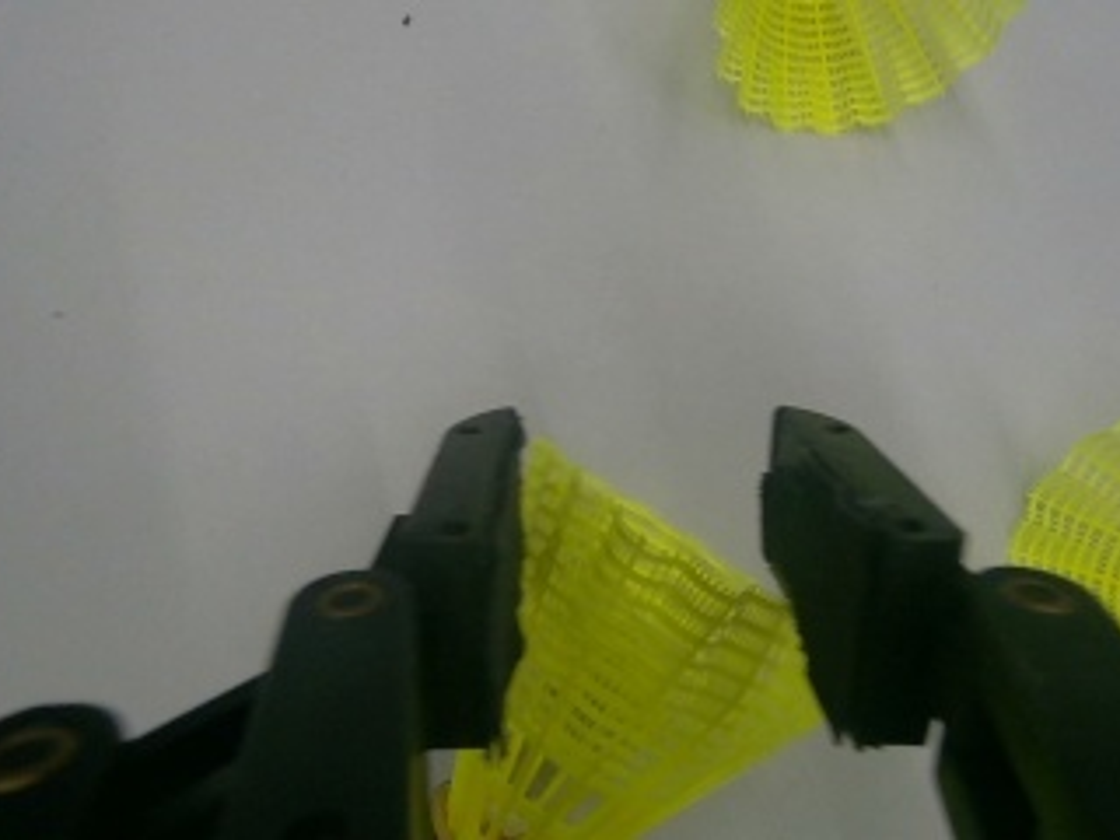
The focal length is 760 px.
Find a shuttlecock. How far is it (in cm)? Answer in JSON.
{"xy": [831, 61], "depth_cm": 18.2}
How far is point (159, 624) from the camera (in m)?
0.133
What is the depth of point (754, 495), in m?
0.155
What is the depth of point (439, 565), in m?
0.071
